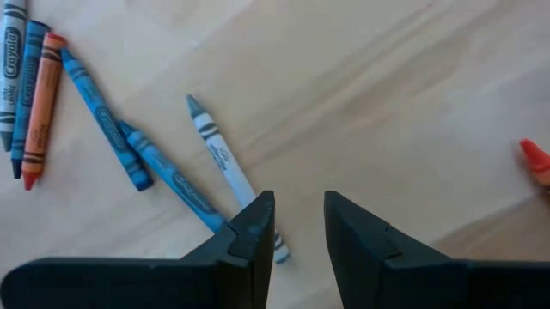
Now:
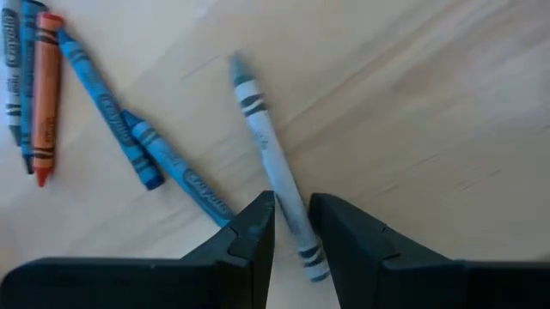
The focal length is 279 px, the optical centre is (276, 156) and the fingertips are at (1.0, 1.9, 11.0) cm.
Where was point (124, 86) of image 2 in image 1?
[120, 100]
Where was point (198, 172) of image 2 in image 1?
[186, 174]
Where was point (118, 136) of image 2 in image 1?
[113, 143]
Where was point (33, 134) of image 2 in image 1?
[26, 140]
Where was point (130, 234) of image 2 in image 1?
[117, 232]
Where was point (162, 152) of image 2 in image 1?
[154, 157]
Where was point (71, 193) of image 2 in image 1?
[58, 196]
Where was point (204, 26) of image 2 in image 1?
[195, 55]
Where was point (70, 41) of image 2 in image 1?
[73, 59]
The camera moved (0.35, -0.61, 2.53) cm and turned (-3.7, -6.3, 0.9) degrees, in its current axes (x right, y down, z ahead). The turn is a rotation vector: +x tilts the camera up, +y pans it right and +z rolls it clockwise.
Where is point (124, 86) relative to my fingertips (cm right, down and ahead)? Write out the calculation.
Same point in image 1: (120, 100)
Lens distortion: small
Corrected for the turn = (120, 100) rotated by (3.7, 6.3, -0.9) degrees = (155, 87)
Disparity in x = 155 - 124 = 31 px
Pixels from centre = 155 - 276 = -121 px
Depth = (focal length * move right - pixels from centre * move ahead) / disparity = (279 * 0.35 - (-121) * 2.53) / 31 = (97.65 - (-306.13)) / 31 = 403.78 / 31 = 13.0 cm
Right of the camera = (x - centre x) * depth / focal length = (124 - 276) * 13.0 / 279 = -7.1 cm
Down from the camera = (y - centre y) * depth / focal length = (86 - 156) * 13.0 / 279 = -3.3 cm
Offset = (right, down, depth) - fingertips = (-7.1, -3.3, 13.0) - (1.0, 1.9, 11.0) = (-8.1, -5.2, 2.0) cm
Between the fingers? no
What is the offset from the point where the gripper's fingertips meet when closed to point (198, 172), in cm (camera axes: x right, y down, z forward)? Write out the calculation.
Same point in image 1: (186, 174)
Lens distortion: small
Corrected for the turn = (186, 174) rotated by (3.7, 6.3, -0.9) degrees = (219, 157)
Disparity in x = 219 - 198 = 21 px
Pixels from centre = 219 - 276 = -57 px
Depth = (focal length * move right - pixels from centre * move ahead) / disparity = (279 * 0.35 - (-57) * 2.53) / 21 = (97.65 - (-144.21)) / 21 = 241.86 / 21 = 11.5 cm
Right of the camera = (x - centre x) * depth / focal length = (198 - 276) * 11.5 / 279 = -3.2 cm
Down from the camera = (y - centre y) * depth / focal length = (172 - 156) * 11.5 / 279 = 0.7 cm
Offset = (right, down, depth) - fingertips = (-3.2, 0.7, 11.5) - (1.0, 1.9, 11.0) = (-4.2, -1.2, 0.5) cm
Between the fingers? maybe
